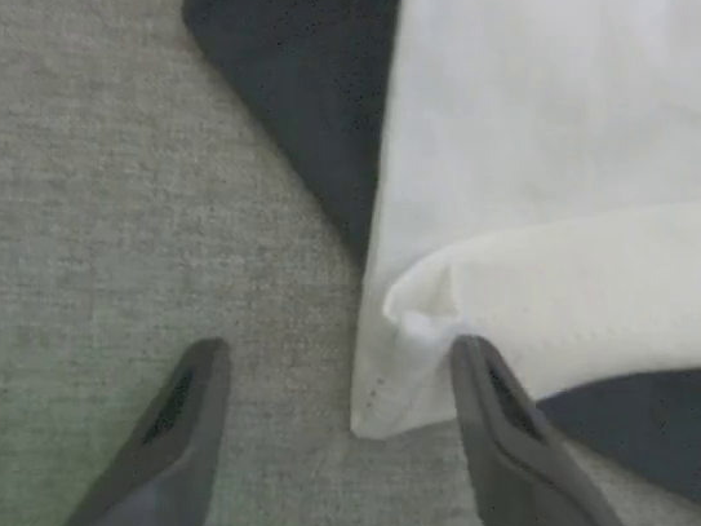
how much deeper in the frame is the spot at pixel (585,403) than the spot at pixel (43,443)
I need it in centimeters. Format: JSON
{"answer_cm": 3.1}
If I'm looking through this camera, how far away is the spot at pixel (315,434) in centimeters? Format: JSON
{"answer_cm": 11.4}
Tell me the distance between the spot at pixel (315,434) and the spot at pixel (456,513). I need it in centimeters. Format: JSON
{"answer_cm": 3.3}
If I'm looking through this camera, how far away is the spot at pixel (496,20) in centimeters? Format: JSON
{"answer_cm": 13.2}
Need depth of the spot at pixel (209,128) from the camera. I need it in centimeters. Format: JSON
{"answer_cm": 12.3}
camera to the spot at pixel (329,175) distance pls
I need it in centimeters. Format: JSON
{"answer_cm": 12.4}
